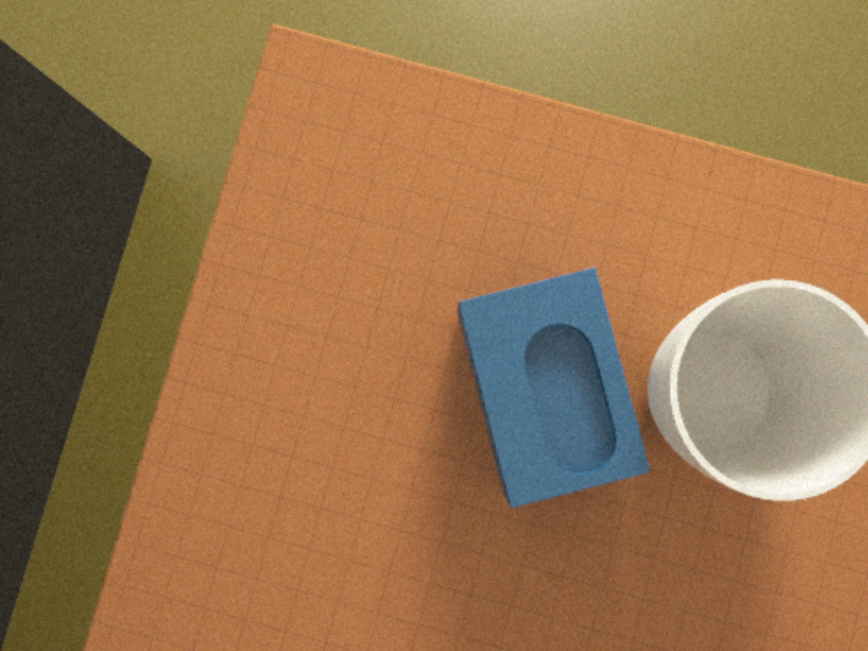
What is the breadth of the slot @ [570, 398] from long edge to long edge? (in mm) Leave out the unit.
36
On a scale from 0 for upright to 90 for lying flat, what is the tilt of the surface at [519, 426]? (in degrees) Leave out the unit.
90
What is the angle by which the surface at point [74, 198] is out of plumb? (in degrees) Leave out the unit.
0
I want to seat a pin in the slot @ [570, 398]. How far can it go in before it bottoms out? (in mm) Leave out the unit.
10
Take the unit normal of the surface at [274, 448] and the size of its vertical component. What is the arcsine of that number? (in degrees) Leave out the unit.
90
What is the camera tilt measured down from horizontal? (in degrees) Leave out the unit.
86
